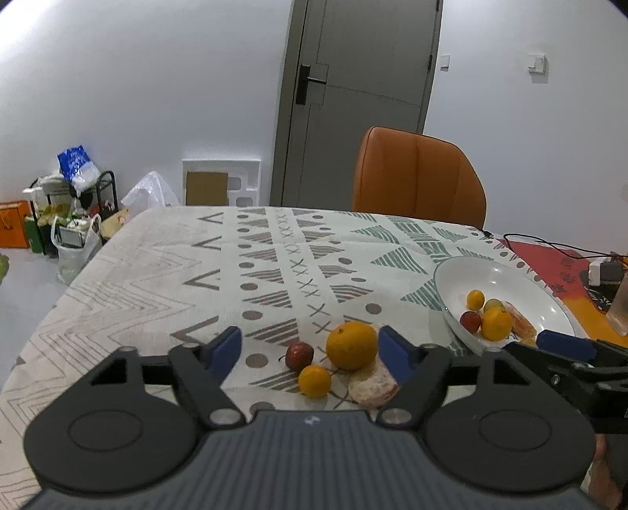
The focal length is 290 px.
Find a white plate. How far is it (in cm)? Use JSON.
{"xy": [510, 280], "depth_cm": 33.9}
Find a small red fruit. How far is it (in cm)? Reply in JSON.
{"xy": [299, 354], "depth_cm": 21.6}
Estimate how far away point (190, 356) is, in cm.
8.9
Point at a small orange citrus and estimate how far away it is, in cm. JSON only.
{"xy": [314, 380], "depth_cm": 19.8}
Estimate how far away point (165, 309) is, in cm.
25.4
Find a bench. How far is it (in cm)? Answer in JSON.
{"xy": [165, 274], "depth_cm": 30.1}
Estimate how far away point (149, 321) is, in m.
0.235
